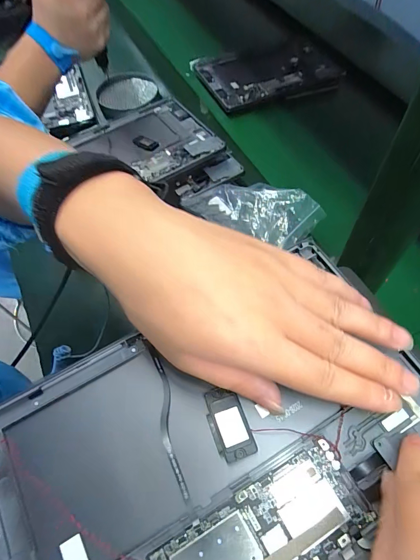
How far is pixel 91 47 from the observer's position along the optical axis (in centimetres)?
54.2

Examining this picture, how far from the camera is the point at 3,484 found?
0.553ft

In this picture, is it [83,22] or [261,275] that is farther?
[83,22]

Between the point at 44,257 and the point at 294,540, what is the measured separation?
44.3cm

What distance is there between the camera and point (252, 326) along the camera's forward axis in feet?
0.454

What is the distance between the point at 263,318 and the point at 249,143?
534 mm

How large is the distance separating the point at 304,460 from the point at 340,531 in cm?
3.4

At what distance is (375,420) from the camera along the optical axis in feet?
0.520

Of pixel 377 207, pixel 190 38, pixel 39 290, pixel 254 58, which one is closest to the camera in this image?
pixel 377 207

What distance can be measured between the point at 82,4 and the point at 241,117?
267 mm

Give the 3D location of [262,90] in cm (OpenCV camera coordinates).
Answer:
(10.9, -35.1, 66.6)

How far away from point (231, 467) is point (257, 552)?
0.039 metres

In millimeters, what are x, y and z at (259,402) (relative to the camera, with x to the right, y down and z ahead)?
(27, 66, 161)

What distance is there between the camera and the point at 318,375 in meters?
0.140

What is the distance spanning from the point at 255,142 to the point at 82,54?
28.8 centimetres

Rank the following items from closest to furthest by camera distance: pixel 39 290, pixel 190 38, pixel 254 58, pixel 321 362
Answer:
1. pixel 321 362
2. pixel 39 290
3. pixel 254 58
4. pixel 190 38

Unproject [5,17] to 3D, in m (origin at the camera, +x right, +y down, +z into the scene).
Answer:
(-0.453, -0.582, 0.881)

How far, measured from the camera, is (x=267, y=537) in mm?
137

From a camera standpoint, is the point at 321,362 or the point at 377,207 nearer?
the point at 321,362

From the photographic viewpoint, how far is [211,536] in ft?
0.461

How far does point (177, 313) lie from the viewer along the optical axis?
0.144 meters

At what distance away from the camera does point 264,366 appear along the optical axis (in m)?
0.139

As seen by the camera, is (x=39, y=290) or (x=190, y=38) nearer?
(x=39, y=290)
